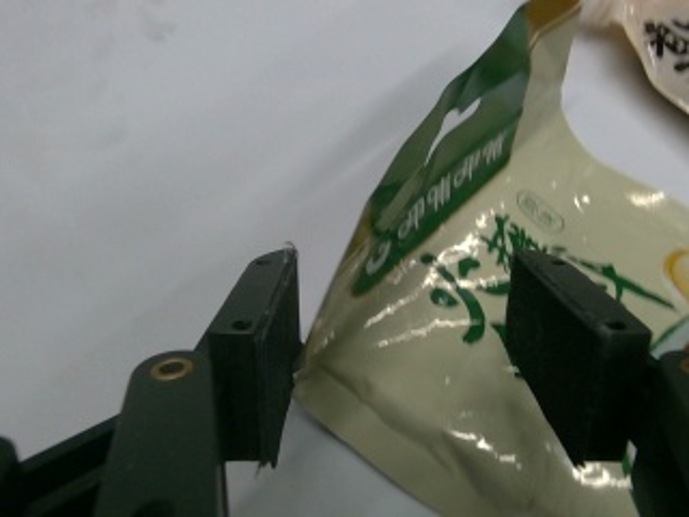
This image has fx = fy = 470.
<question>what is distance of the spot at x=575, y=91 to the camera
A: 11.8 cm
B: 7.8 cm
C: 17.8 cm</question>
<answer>C</answer>
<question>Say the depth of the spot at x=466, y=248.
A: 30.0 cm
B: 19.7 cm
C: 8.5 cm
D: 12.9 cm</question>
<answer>D</answer>
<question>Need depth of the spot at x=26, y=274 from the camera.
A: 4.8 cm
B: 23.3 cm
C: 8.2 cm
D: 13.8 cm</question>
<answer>D</answer>
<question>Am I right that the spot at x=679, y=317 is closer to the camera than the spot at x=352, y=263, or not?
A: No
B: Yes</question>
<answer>A</answer>
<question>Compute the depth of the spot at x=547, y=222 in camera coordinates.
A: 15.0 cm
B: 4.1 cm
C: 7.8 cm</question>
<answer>A</answer>
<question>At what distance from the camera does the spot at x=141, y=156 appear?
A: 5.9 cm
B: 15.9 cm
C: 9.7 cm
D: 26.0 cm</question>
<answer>B</answer>
